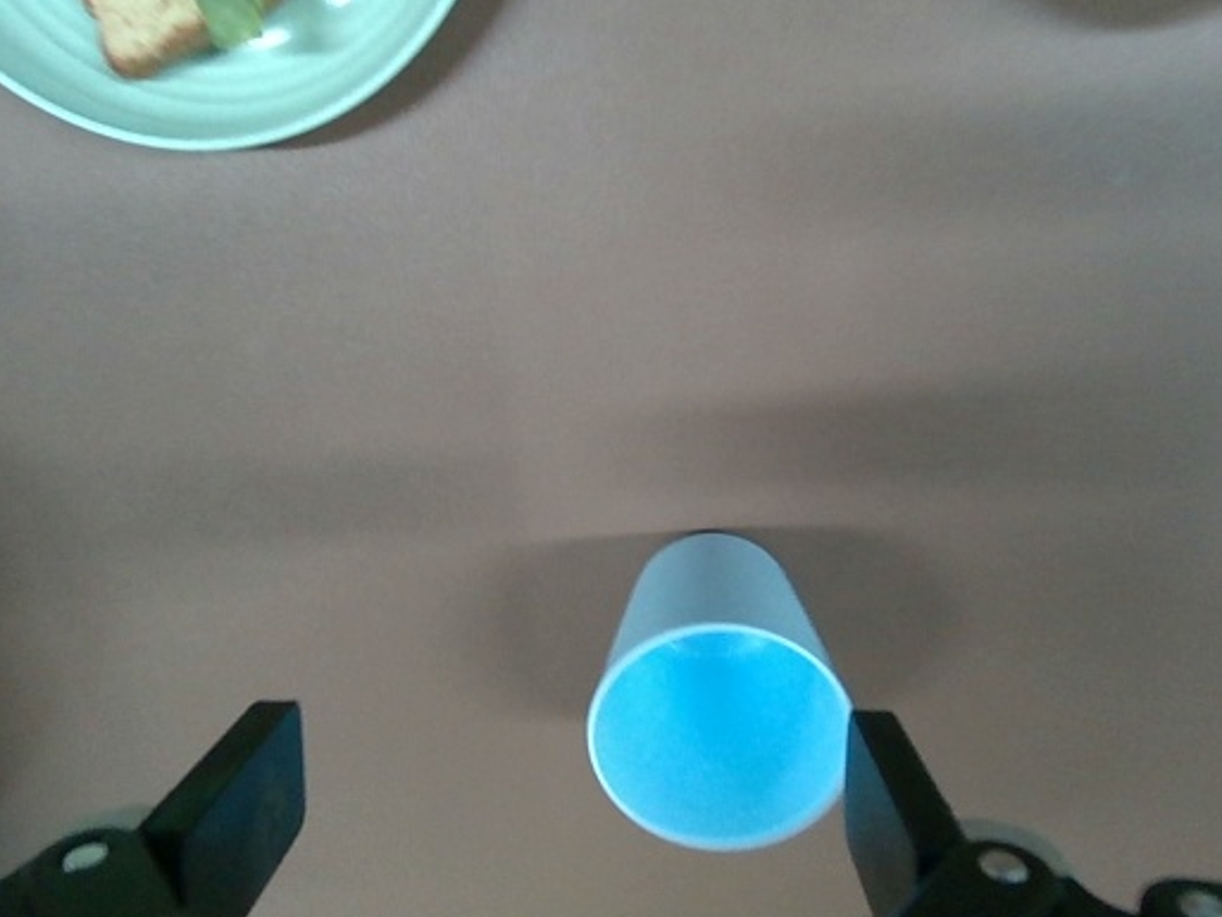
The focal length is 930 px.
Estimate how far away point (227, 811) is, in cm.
12.4
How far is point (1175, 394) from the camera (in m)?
0.311
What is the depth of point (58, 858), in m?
0.105
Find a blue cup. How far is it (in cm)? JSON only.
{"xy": [718, 710], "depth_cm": 32.5}
